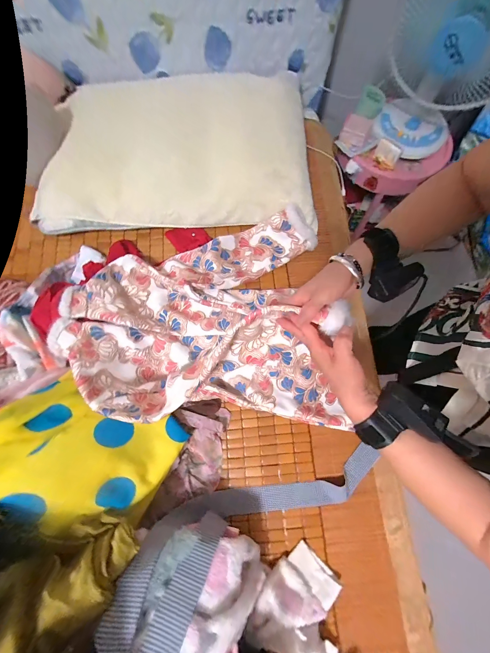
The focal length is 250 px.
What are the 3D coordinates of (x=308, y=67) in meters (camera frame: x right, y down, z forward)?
(0.167, -0.686, 0.675)

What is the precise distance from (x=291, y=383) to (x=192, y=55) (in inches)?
33.30

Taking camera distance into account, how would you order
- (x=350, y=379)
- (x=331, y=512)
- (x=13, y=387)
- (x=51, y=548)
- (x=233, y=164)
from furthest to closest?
(x=233, y=164)
(x=331, y=512)
(x=13, y=387)
(x=51, y=548)
(x=350, y=379)

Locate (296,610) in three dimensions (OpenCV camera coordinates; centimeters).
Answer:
(8.5, 47.3, 42.2)

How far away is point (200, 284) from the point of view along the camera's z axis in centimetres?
58.1

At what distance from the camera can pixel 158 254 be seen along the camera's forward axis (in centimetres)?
66.5

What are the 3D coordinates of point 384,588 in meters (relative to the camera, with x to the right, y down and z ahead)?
(0.280, 0.528, 0.509)

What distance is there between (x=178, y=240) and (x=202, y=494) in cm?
58.6

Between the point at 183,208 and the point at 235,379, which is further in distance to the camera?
the point at 183,208

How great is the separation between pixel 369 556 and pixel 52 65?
4.466 feet

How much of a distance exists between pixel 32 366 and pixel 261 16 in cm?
91.6

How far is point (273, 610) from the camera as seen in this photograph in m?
0.413

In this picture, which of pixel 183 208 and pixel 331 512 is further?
pixel 183 208

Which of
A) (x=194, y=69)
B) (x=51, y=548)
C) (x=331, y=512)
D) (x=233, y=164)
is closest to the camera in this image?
(x=51, y=548)

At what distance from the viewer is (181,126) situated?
57.2 cm

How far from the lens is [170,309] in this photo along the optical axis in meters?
0.608

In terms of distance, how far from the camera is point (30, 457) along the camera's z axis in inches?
14.51

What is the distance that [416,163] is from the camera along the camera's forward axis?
29.97 inches

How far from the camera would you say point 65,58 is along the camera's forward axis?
642 millimetres

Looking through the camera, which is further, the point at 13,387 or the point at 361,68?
the point at 361,68

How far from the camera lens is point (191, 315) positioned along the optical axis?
2.007ft

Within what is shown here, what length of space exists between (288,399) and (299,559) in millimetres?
283

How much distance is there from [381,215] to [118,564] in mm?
1178
